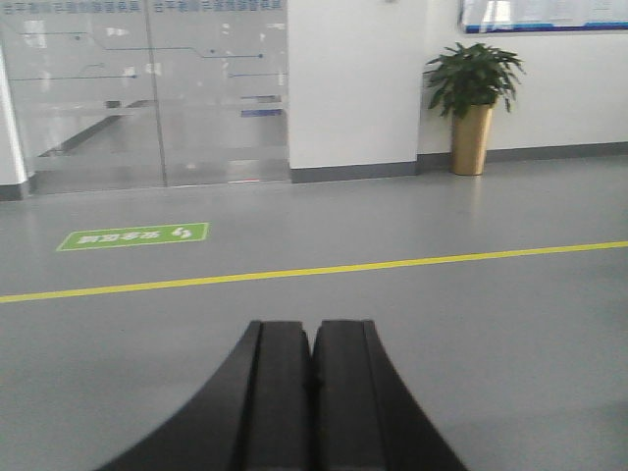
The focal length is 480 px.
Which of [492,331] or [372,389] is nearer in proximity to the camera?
[372,389]

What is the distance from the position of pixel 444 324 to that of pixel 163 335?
0.992 m

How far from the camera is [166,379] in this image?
4.861 feet

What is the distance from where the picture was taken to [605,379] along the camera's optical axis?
145.3 centimetres

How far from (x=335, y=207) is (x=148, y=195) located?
4.032 ft

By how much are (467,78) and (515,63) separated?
34.7cm

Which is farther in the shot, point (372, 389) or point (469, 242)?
point (469, 242)

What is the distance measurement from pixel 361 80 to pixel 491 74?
2.719 ft

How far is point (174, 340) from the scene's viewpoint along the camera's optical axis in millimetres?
1665

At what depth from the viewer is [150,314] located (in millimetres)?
1826

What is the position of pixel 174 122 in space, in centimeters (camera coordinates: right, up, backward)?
(-84.5, 60.1, -315.6)

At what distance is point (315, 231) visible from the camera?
100.91 inches

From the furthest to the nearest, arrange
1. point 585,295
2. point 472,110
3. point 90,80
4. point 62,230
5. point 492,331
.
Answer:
point 472,110 > point 90,80 > point 62,230 > point 585,295 > point 492,331

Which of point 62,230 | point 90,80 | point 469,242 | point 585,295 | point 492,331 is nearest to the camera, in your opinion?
point 492,331

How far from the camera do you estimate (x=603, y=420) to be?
1.301m

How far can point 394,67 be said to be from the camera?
127.83 inches

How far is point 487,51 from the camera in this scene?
3217 millimetres

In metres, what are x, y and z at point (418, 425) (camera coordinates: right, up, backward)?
(0.023, -0.042, -0.098)

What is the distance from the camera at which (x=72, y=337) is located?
1.693m

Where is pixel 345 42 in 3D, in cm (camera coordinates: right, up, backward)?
(27.2, 111.6, -315.0)

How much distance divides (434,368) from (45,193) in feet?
9.041

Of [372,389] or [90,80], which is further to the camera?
[90,80]

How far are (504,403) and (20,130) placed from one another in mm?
3054
